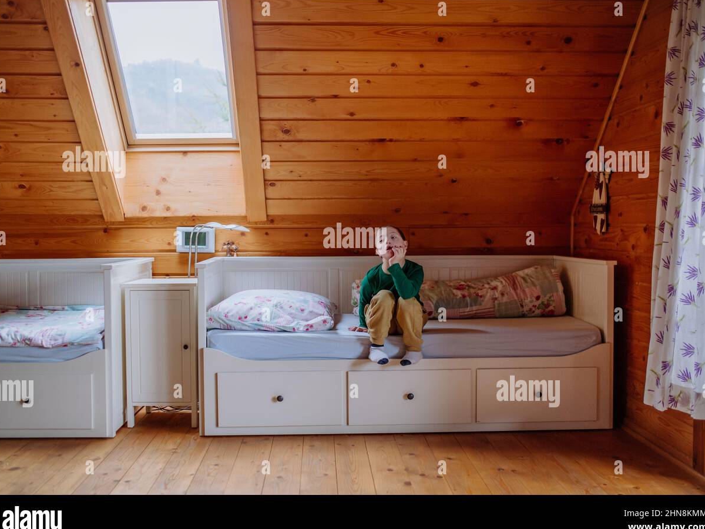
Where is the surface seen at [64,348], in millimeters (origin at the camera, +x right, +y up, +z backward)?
(-1321, -385, -2602)

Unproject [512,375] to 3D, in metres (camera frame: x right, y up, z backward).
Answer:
(0.75, -0.53, -2.67)

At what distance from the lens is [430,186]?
128 inches

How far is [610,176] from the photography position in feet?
9.62

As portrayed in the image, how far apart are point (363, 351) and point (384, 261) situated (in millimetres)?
432

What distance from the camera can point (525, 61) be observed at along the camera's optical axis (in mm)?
2795

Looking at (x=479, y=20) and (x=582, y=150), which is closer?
(x=479, y=20)

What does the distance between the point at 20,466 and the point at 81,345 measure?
21.8 inches

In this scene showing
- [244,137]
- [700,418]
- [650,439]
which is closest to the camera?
[700,418]

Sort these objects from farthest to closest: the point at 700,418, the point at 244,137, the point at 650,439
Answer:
the point at 244,137, the point at 650,439, the point at 700,418

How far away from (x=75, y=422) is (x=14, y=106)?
165 centimetres

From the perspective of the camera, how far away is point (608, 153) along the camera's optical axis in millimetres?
3006

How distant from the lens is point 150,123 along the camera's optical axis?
3.28 m

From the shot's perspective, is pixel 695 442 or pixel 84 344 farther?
pixel 84 344

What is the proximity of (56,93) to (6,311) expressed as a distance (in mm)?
1256

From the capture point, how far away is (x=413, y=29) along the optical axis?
266cm

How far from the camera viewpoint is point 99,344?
2638 mm

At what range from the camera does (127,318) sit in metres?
2.75

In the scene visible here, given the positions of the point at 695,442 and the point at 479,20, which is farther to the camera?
the point at 479,20

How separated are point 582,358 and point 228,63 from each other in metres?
2.36

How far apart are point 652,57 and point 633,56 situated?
185 millimetres

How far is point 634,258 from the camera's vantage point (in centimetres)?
267

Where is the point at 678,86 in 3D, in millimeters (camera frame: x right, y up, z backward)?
(1239, 675, -2144)
